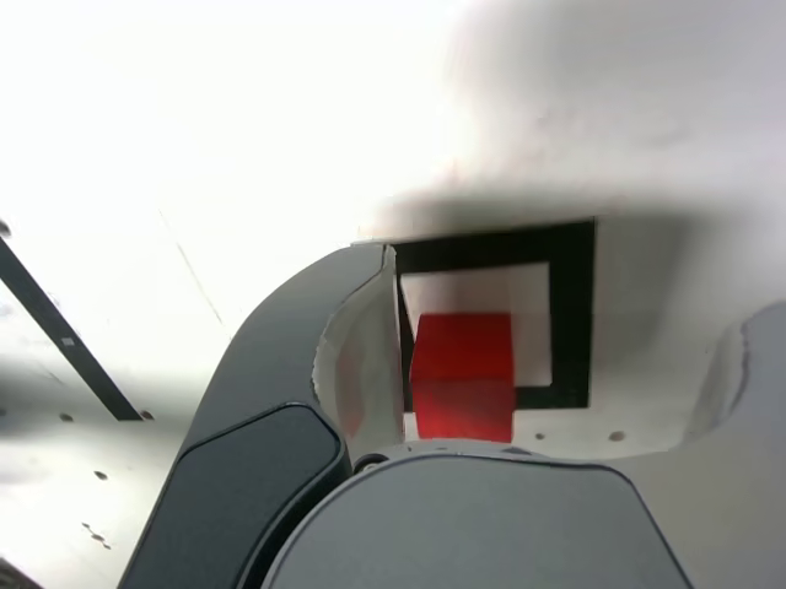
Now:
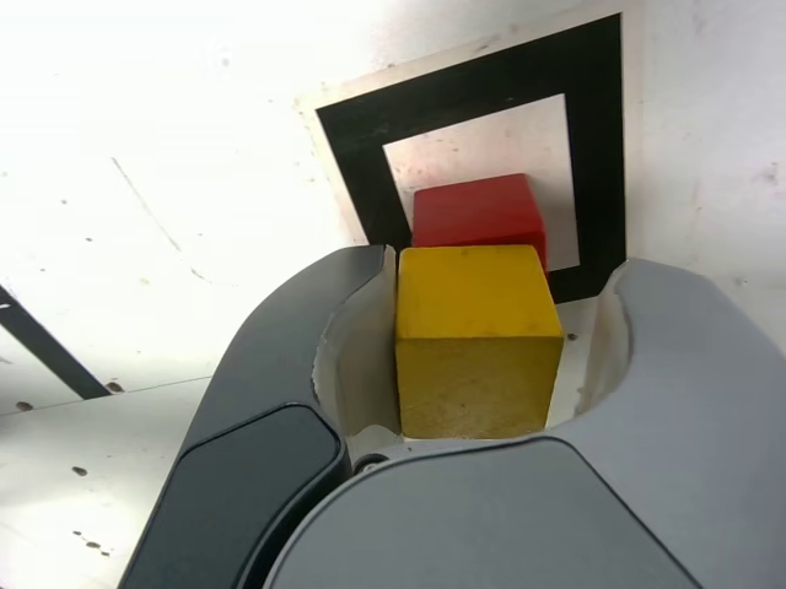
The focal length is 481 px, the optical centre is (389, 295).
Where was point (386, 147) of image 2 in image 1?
[403, 277]
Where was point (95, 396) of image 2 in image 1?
[128, 420]
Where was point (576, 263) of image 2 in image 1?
[547, 382]
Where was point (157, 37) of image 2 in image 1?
[236, 180]
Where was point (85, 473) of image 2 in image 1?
[105, 477]
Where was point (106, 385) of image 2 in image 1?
[139, 413]
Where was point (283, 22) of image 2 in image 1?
[334, 185]
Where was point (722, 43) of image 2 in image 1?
[674, 249]
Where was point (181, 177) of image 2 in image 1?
[235, 274]
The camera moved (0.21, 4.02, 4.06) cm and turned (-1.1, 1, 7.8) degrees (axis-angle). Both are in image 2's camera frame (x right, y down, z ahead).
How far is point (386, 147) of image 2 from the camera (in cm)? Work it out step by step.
Match in image 1: (403, 277)
Lens distortion: small
With the camera's turn undone = (403, 277) rotated by (1.1, -1, -7.8) degrees = (391, 267)
Shift in y = 267 - 147 = 120 px
Pixels from centre = 267 - 295 = -28 px
Depth = (focal length * move down - pixels from centre * move ahead) / shift = (481 * 4.02 - (-28) * 4.06) / 120 = (1933.62 - (-113.68)) / 120 = 2047.3 / 120 = 17.1 cm
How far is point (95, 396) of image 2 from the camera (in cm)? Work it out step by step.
Match in image 1: (128, 420)
Lens distortion: small
With the camera's turn undone = (128, 420) rotated by (1.1, -1, -7.8) degrees = (137, 446)
Shift in y = 446 - 396 = 50 px
Pixels from centre = 446 - 295 = 151 px
Depth = (focal length * move down - pixels from centre * move ahead) / shift = (481 * 4.02 - 151 * 4.06) / 50 = (1933.62 - 613.06) / 50 = 1320.56 / 50 = 26.4 cm
